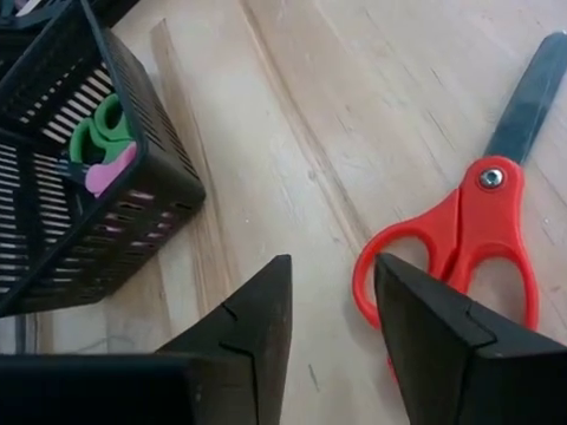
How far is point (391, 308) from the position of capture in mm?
89

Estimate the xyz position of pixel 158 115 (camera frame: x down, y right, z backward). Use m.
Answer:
(-0.050, -0.063, -0.200)

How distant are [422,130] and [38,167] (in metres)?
0.23

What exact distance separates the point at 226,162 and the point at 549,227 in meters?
0.14

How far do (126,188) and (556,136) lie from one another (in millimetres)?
150

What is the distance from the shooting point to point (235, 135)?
0.629ft

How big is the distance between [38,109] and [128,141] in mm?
80

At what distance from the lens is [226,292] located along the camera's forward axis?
16.7 centimetres

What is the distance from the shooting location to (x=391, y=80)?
15.2cm

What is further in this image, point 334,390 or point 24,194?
point 24,194

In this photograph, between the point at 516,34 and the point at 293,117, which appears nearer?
the point at 516,34

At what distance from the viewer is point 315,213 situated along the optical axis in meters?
0.15

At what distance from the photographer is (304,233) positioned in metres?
0.15

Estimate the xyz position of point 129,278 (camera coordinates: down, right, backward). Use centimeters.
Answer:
(3.4, -7.9, -20.1)

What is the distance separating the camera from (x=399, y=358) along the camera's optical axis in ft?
0.28

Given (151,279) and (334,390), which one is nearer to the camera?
(334,390)

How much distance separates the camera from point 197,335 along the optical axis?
66 millimetres
